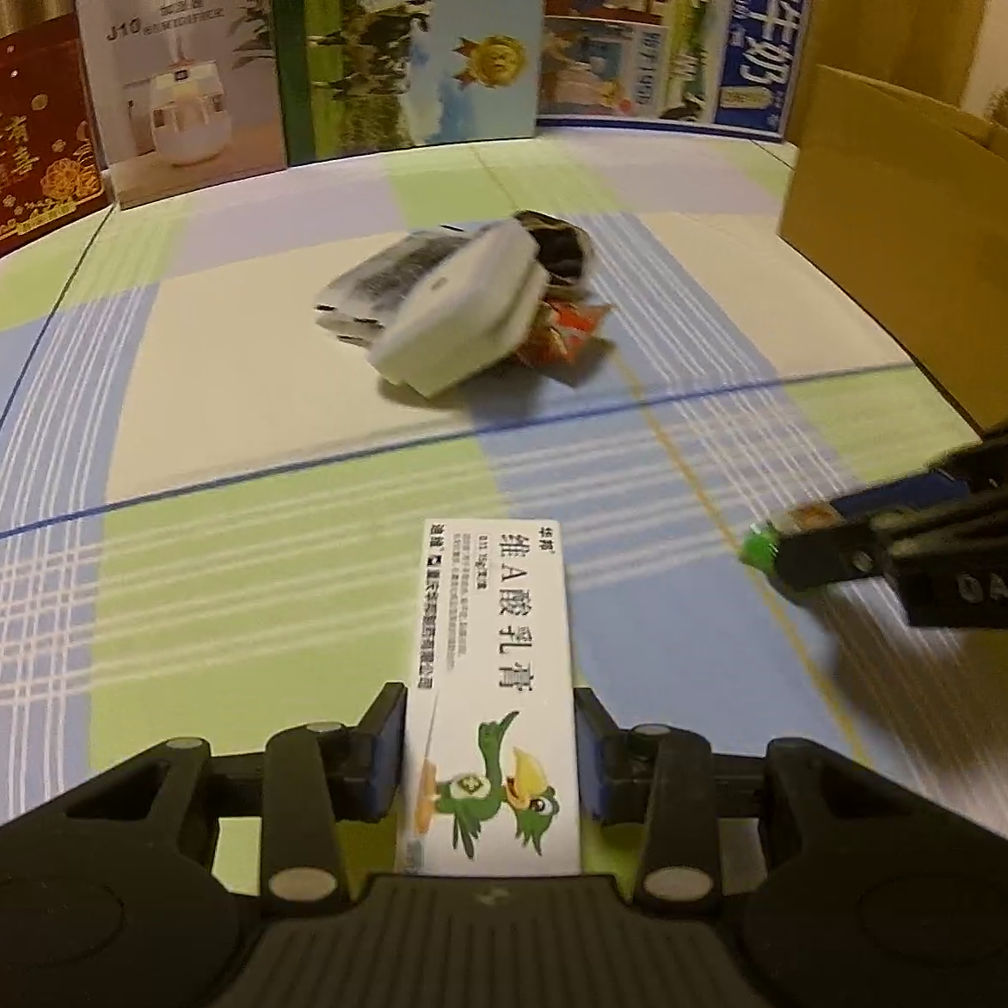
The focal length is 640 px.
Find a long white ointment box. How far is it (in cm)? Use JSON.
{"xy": [491, 679], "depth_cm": 14.5}
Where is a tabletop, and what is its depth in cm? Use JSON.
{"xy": [79, 602], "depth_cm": 18.7}
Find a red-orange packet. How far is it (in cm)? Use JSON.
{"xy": [560, 336], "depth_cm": 24.2}
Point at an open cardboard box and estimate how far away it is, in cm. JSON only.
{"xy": [964, 249], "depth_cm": 22.8}
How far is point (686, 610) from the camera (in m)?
0.195
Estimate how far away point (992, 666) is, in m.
0.180
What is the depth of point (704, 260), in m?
0.334
